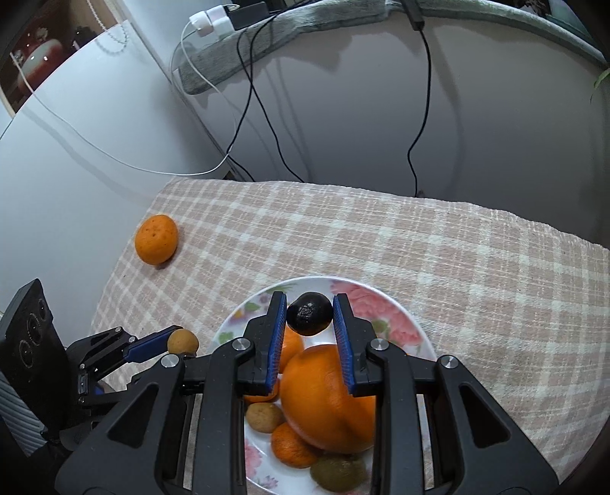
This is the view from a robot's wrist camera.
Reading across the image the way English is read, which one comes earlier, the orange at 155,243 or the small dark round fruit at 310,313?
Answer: The orange.
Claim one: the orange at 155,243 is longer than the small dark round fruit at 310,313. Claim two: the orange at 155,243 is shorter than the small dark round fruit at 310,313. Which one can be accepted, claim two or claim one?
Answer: Claim one.
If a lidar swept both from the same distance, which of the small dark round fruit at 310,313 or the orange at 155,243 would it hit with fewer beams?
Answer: The small dark round fruit.
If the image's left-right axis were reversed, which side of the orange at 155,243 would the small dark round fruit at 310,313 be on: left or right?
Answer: Left.
